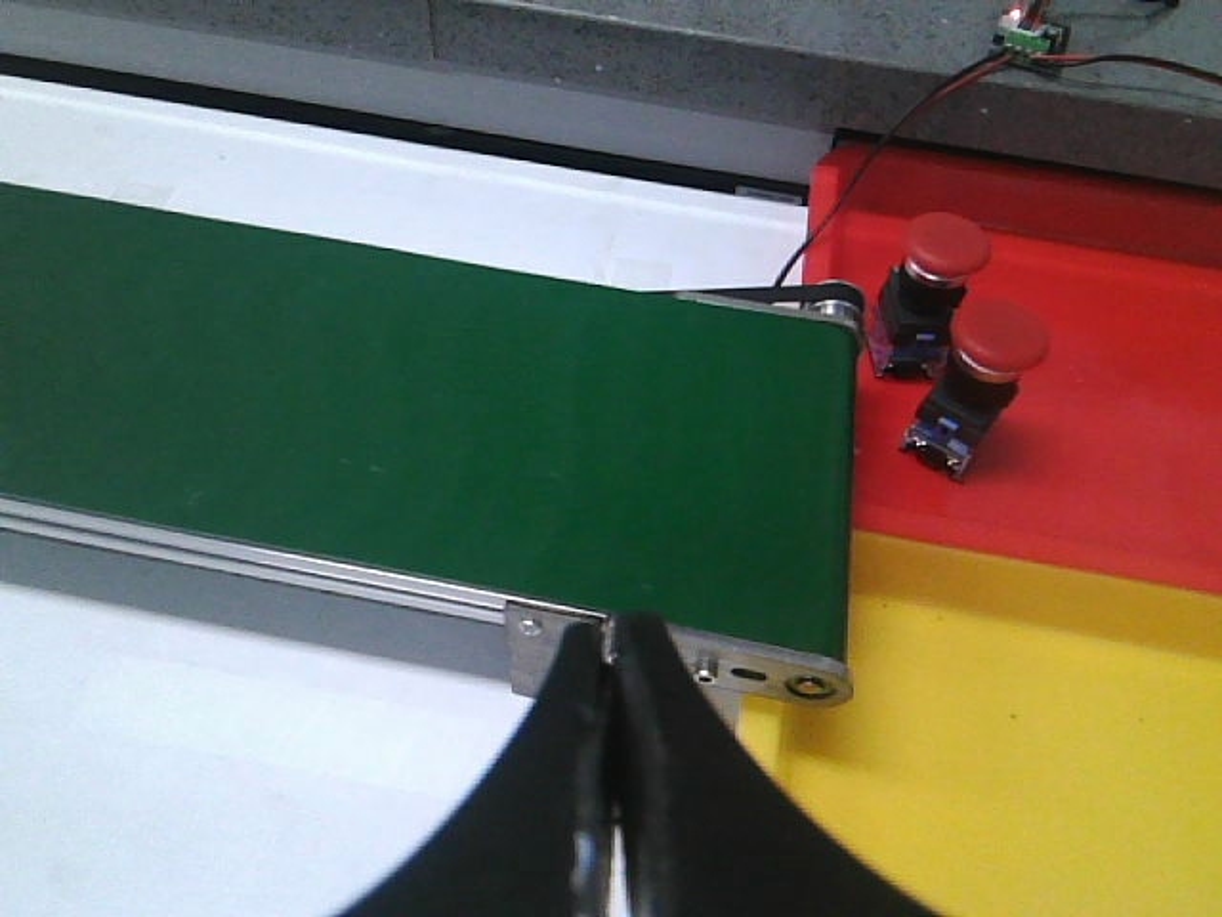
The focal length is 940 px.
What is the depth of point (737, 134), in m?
0.526
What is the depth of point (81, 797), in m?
0.328
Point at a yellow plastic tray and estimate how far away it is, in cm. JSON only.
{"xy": [1020, 763], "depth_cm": 34.7}
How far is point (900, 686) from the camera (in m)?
0.363
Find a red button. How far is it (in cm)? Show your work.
Location: (948, 247)
Opposite edges: (907, 245), (990, 245)
Size in the image = 990 - 907 = 83 px
True size ≈ 3.5 cm
Distance = focal length × true size / size in the image = 940 × 3.5 / 83 = 39.6 cm
